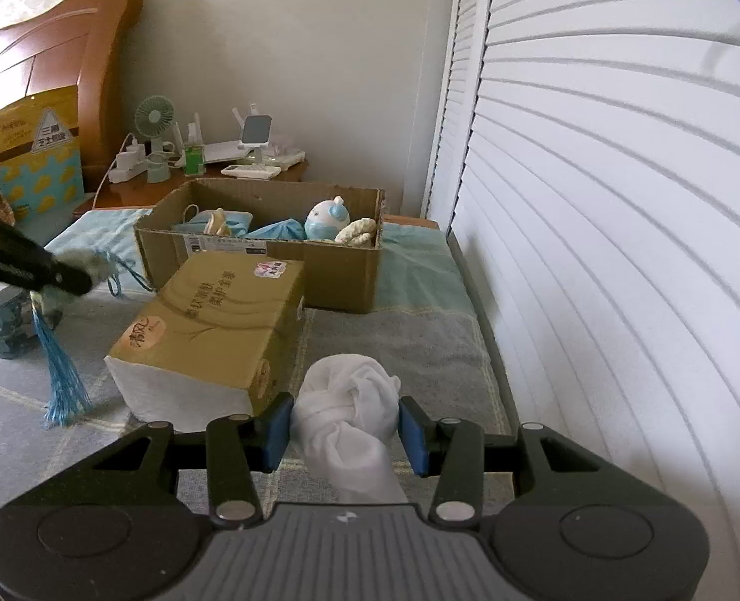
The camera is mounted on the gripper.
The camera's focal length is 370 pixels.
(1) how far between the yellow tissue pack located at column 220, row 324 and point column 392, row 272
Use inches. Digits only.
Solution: 8.3
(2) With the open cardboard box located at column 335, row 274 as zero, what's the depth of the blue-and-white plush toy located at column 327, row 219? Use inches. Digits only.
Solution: 2.5
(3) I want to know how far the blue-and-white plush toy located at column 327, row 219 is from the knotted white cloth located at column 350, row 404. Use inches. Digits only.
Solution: 10.5
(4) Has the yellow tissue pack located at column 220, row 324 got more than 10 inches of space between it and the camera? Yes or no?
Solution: No
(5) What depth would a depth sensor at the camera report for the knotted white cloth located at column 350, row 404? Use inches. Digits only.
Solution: 4.9
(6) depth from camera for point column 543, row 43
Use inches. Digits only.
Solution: 9.2
